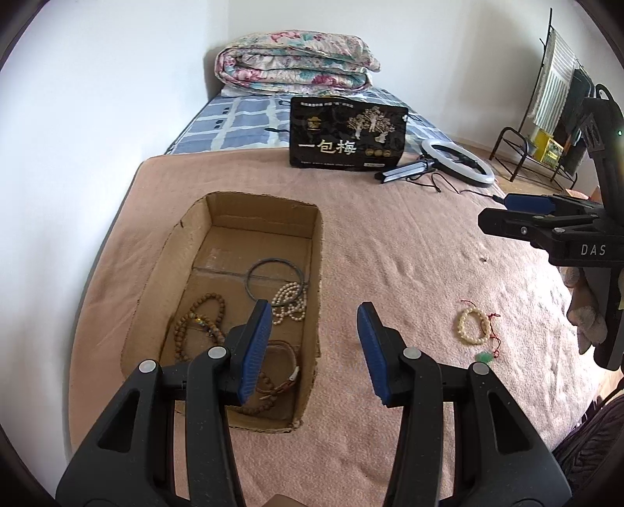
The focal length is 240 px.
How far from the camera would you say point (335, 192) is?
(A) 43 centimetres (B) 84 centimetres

(A) 43 centimetres

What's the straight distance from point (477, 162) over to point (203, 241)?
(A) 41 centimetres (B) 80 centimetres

(B) 80 centimetres

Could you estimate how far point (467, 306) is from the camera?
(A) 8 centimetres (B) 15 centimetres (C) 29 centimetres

(C) 29 centimetres

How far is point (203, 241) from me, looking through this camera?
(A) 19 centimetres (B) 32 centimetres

(B) 32 centimetres

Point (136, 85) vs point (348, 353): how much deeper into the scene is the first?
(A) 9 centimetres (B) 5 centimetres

(A) 9 centimetres

